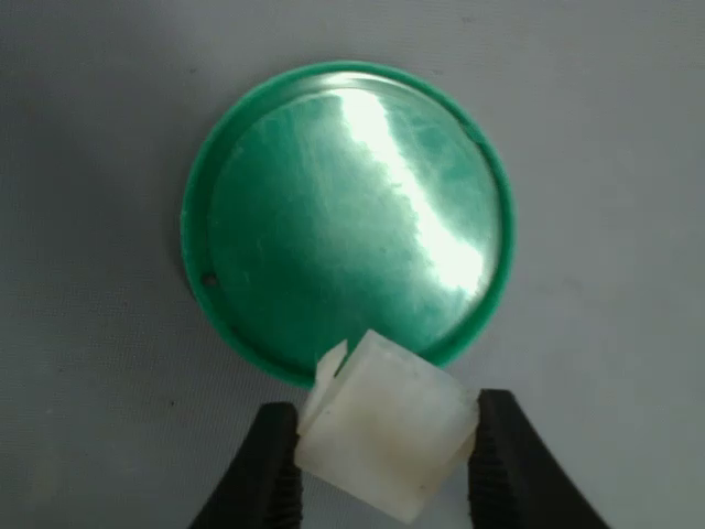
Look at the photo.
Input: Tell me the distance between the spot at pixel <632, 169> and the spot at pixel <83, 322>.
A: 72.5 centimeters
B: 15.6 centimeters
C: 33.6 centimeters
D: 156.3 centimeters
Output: B: 15.6 centimeters
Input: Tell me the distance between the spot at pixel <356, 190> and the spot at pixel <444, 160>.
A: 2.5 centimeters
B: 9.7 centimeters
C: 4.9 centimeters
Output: A: 2.5 centimeters
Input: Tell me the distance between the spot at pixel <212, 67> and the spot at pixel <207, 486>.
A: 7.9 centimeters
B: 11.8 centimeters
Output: B: 11.8 centimeters
